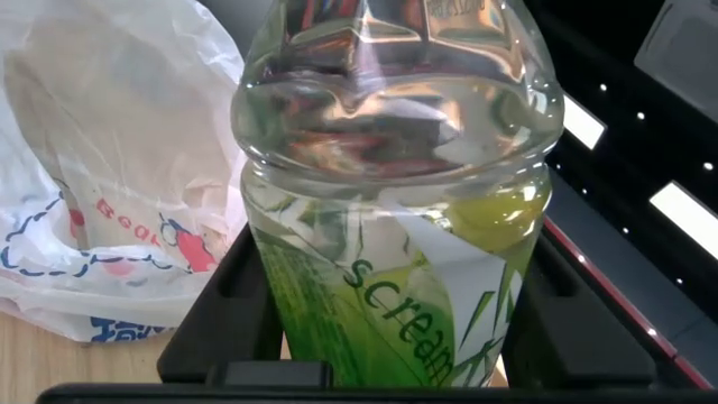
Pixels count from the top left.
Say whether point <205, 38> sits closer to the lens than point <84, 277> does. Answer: Nope.
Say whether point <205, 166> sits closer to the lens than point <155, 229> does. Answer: Nope.
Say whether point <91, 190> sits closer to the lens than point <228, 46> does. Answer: Yep.
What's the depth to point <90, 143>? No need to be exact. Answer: Approx. 30 cm.
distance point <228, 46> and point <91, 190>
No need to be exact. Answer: Approx. 17 cm.
